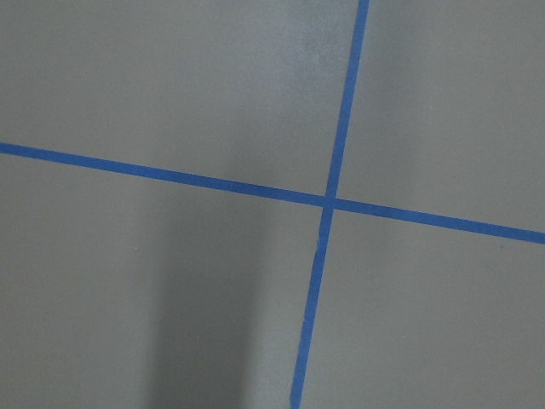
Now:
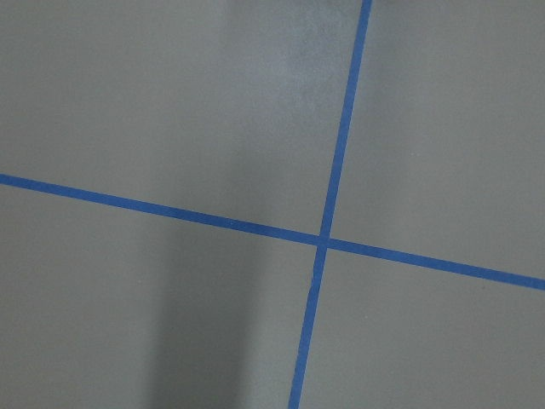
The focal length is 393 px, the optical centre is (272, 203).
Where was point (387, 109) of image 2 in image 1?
[397, 59]
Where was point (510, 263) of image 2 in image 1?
[530, 221]
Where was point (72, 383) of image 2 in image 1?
[74, 352]
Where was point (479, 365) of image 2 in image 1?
[497, 328]
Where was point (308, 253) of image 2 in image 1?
[314, 214]
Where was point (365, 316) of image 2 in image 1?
[375, 279]
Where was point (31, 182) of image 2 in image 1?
[24, 148]
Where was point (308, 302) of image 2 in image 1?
[315, 266]
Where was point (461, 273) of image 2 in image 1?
[477, 232]
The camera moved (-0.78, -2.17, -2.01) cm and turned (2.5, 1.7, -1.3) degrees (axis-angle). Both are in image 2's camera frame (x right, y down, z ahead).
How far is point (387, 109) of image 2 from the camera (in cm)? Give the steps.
In image 1: (397, 59)
Lens distortion: small
Corrected for the turn = (397, 59) rotated by (-2.5, -1.7, 1.3) degrees = (386, 82)
Shift in y = 82 - 109 = -27 px
Pixels from centre = 82 - 203 = -121 px
Depth = (focal length * move down - pixels from centre * move ahead) / shift = (393 * (-2.17) - (-121) * (-2.01)) / (-27) = (-852.81 - 243.21) / (-27) = -1096.02 / (-27) = 40.6 cm
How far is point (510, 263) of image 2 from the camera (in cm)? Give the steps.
In image 1: (530, 221)
Lens distortion: small
Corrected for the turn = (530, 221) rotated by (-2.5, -1.7, 1.3) degrees = (514, 243)
Shift in y = 243 - 263 = -20 px
Pixels from centre = 243 - 203 = 40 px
Depth = (focal length * move down - pixels from centre * move ahead) / shift = (393 * (-2.17) - 40 * (-2.01)) / (-20) = (-852.81 - (-80.4)) / (-20) = -772.41 / (-20) = 38.6 cm
